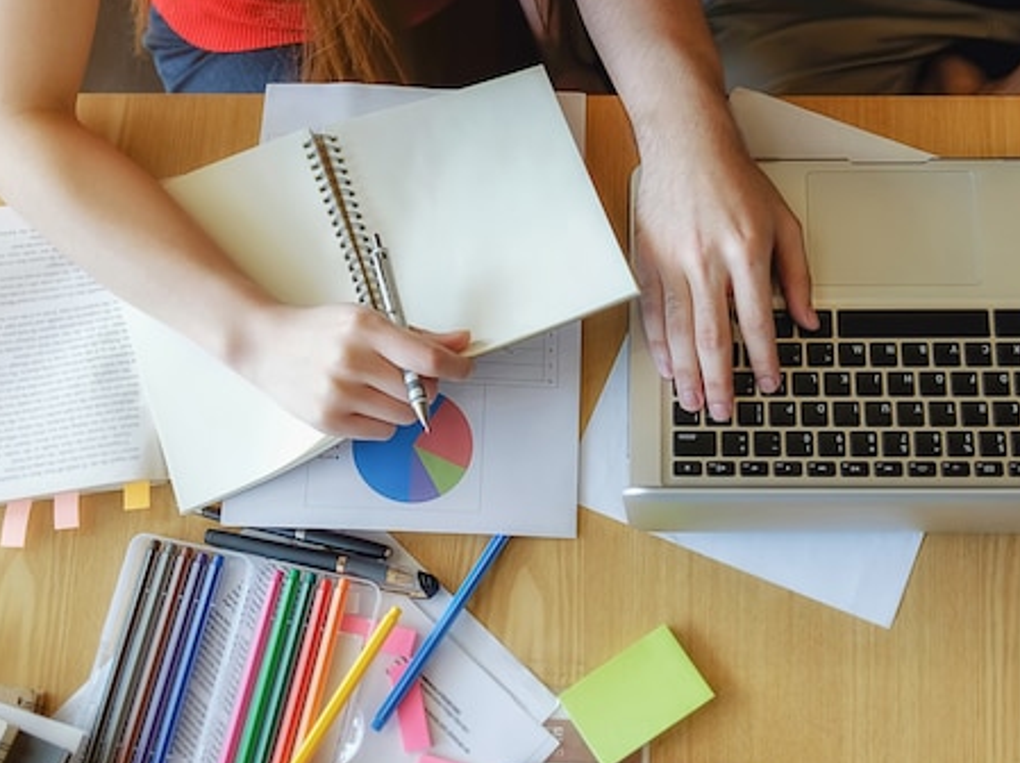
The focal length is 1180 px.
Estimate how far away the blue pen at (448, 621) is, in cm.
71.2
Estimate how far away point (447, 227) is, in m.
0.760
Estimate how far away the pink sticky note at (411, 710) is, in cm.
70.3
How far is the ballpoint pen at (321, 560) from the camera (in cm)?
73.0
